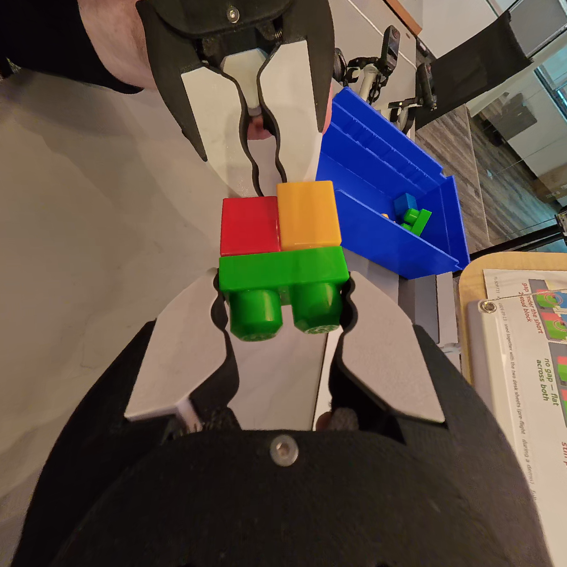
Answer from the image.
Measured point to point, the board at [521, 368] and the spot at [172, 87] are 31 centimetres apart.
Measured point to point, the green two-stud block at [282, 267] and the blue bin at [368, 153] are 43 centimetres apart.
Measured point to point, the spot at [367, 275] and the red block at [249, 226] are 33 centimetres apart.
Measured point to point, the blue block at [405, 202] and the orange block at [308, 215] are 46 centimetres apart.
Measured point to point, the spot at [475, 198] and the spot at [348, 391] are 395 centimetres apart.
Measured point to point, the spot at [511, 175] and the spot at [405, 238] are 572 centimetres apart.
